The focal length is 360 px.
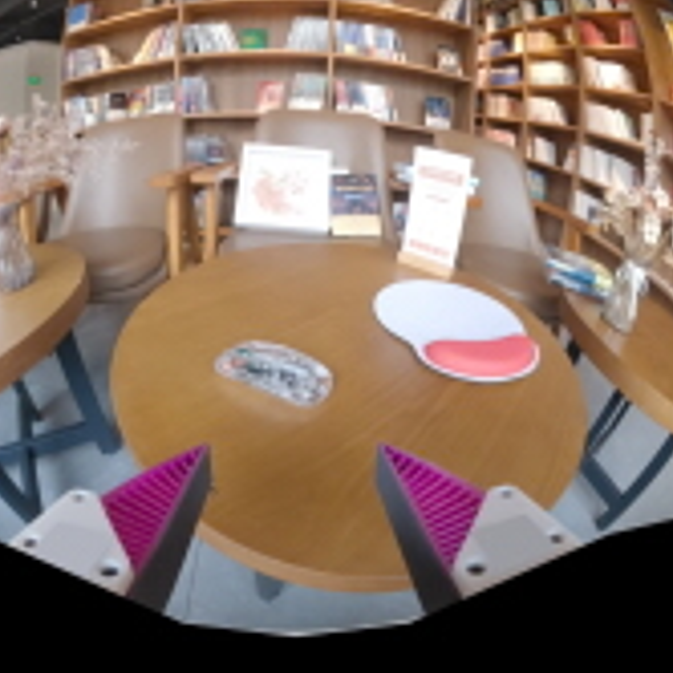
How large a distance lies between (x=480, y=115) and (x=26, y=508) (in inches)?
188.91

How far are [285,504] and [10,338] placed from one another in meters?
0.412

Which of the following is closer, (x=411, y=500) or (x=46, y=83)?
(x=411, y=500)

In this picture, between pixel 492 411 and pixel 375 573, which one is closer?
pixel 375 573

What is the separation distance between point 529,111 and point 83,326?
3.670 metres

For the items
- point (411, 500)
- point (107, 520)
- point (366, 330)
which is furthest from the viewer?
point (366, 330)

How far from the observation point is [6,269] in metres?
0.392

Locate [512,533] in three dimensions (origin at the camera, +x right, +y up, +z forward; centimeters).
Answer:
(5.2, -5.7, 8.0)

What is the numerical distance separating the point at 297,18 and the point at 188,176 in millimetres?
1510

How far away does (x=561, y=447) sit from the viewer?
0.989 feet

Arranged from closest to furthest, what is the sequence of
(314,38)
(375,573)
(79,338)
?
1. (375,573)
2. (79,338)
3. (314,38)

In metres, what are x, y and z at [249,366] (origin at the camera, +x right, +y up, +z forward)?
(-0.087, -0.031, 0.349)

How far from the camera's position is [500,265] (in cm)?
103.7

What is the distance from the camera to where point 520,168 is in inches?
47.06

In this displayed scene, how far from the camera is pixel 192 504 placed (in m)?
0.115

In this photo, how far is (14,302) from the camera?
0.388 m

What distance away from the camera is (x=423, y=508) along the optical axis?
10.7 cm

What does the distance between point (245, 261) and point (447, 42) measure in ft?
7.661

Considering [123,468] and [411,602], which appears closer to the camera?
[411,602]

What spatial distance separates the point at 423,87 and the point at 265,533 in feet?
8.220

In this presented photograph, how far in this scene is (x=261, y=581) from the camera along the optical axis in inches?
20.93

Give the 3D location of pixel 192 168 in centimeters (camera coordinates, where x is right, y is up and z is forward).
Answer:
(-41.7, 49.8, 90.5)

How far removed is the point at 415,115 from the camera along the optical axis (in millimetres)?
1986
